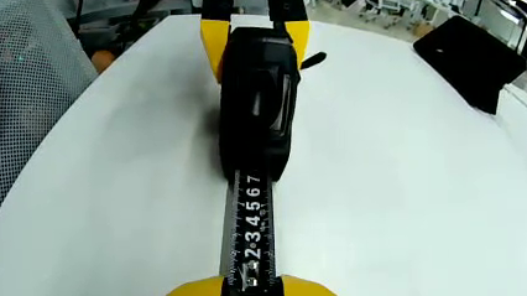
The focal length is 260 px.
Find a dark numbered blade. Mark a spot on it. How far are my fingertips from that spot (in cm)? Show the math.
Where the fingertips would meet: at (260, 268), depth ≈ 12.5 cm
Dark numbered blade: at (251, 273), depth ≈ 11.8 cm
Forward = object depth − fingertip depth = 11.8 − 12.5 = -0.7 cm
Right of the fingertips ≈ -0.5 cm
Down from the fingertips ≈ -0.1 cm
Distance = √(forward² + right² + down²) = √((-0.7)² + (-0.5)² + (-0.1)²) = 0.9 cm
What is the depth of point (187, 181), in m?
0.18
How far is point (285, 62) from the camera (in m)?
0.15
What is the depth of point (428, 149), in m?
0.22
